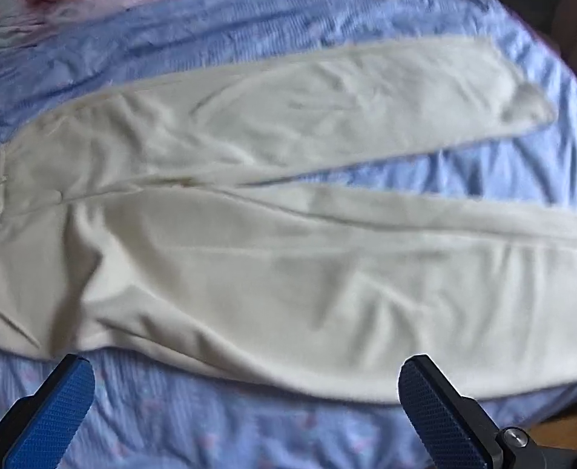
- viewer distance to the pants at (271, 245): 41.5cm
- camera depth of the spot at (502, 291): 39.7cm
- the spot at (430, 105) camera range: 51.4cm
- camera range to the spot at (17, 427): 6.3cm
